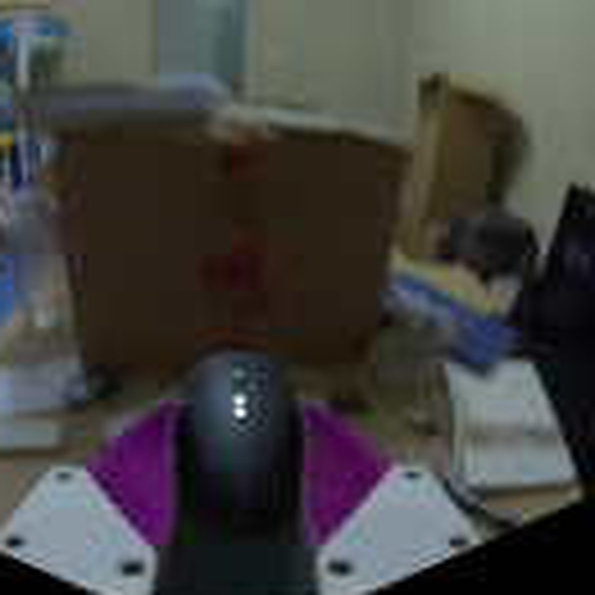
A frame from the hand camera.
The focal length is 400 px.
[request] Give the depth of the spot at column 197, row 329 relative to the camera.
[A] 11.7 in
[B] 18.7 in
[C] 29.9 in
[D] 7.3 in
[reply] B
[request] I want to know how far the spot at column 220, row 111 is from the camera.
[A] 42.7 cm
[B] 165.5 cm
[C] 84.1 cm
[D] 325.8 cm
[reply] A
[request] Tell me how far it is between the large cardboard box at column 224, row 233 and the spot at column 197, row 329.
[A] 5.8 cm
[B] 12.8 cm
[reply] B
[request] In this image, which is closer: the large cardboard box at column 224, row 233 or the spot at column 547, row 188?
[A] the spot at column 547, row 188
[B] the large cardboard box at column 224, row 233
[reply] B
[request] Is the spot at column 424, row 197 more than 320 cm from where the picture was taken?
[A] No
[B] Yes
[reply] A
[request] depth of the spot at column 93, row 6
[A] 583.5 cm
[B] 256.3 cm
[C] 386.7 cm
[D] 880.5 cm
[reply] B
